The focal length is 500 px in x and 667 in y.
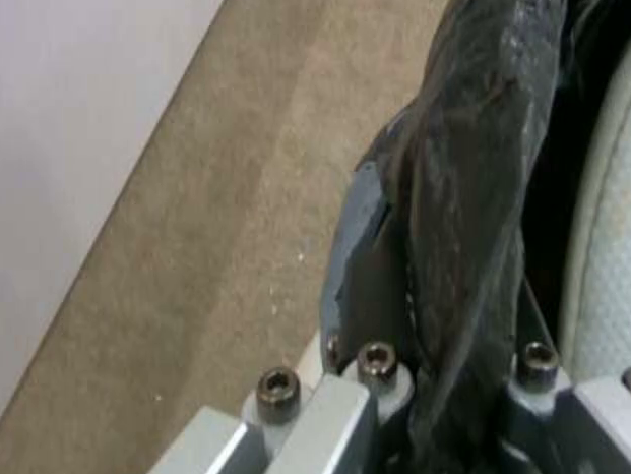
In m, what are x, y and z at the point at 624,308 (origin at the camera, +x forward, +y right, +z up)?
(0.143, 0.095, -0.017)

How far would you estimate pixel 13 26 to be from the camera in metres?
0.39

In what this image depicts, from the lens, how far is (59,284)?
0.54 metres

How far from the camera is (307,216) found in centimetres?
62.4

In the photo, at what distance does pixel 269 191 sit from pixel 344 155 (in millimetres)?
110

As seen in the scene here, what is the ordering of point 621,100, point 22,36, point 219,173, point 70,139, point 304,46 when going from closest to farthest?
point 621,100 → point 22,36 → point 70,139 → point 219,173 → point 304,46

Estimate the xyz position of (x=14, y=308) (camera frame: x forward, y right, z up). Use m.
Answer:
(0.482, -0.267, -0.049)

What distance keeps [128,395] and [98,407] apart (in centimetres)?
2.8

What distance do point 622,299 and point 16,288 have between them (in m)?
0.49

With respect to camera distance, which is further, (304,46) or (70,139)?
(304,46)

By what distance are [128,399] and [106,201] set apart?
169 mm

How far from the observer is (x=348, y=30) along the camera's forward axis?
0.77 metres

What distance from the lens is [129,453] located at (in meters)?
0.50

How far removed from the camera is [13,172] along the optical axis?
0.43m

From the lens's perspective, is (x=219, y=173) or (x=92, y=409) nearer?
(x=92, y=409)

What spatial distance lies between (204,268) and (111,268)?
97 millimetres

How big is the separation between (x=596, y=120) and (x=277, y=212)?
500 millimetres

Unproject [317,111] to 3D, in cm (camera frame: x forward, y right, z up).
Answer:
(69.7, 0.5, 13.0)

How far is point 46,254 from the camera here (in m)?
0.51

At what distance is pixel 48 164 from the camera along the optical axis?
1.554 feet

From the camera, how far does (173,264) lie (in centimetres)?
58.0

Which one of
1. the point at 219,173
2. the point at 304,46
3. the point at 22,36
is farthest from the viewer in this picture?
the point at 304,46
